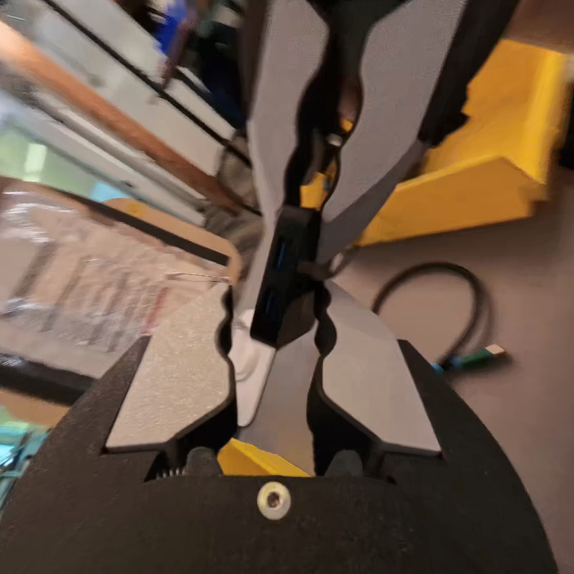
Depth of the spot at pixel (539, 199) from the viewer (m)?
Looks like 0.299 m.

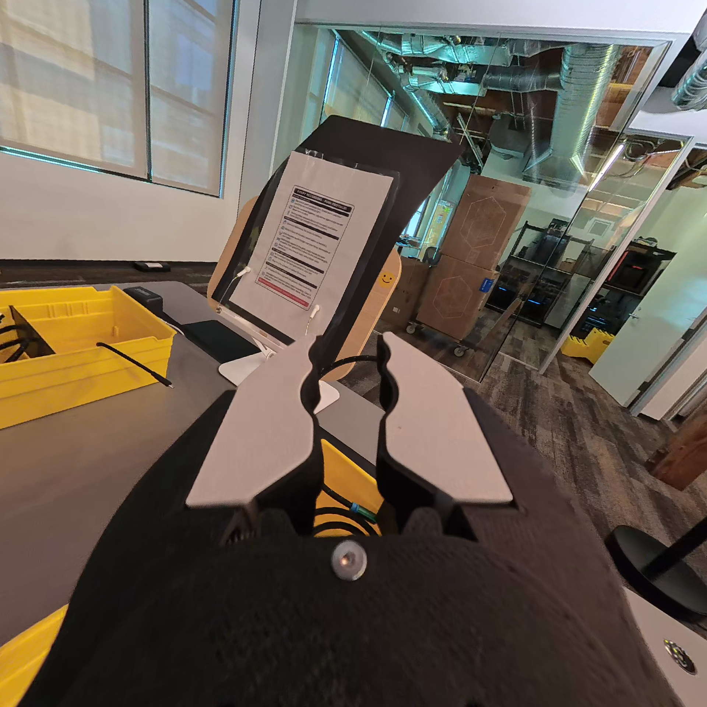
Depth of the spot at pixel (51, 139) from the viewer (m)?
Looks like 2.084 m.

